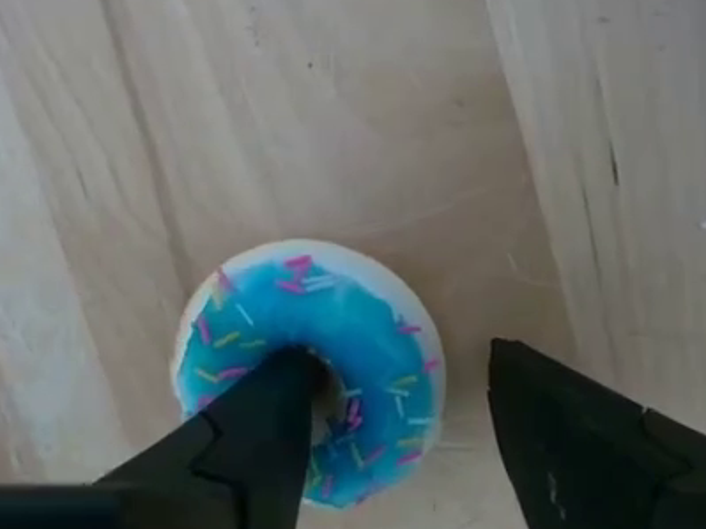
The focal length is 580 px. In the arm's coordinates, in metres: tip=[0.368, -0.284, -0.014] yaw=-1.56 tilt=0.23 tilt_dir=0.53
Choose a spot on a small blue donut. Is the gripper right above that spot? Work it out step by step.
Small blue donut: at (282, 303)
Spot straight below the gripper: (397, 355)
Error right in the picture ≈ -0.016 m
Error up in the picture ≈ 0.015 m
Picture right, in the arm's axes = (cos(yaw), sin(yaw)) = (cos(-1.56), sin(-1.56)) = (0.011, -1.000)
Picture up, in the arm's axes = (-sin(yaw), cos(yaw)) = (1.000, 0.011)
Move = error right × picture right + error up × picture up = -0.016 × (0.011, -1.000) + 0.015 × (1.000, 0.011) = (0.015, 0.016) m
Goal = tip + move = (0.368, -0.284) + (0.015, 0.016) = (0.383, -0.268) m
Length of the move = √(0.015² + 0.016²) = 0.022 m
Lined up (within 0.02 m)? 0.022 ≥ 0.02, so no
